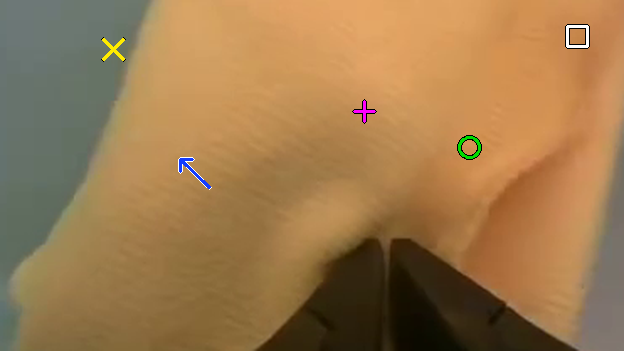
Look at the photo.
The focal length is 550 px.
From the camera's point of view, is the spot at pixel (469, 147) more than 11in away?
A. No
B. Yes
A
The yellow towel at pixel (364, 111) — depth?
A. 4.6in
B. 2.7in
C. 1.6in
A
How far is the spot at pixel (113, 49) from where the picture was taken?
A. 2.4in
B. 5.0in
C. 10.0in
B
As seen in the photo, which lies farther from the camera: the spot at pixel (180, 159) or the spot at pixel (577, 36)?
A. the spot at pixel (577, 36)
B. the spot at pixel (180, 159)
A
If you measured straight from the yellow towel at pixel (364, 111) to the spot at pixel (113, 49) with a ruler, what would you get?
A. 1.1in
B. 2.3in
B
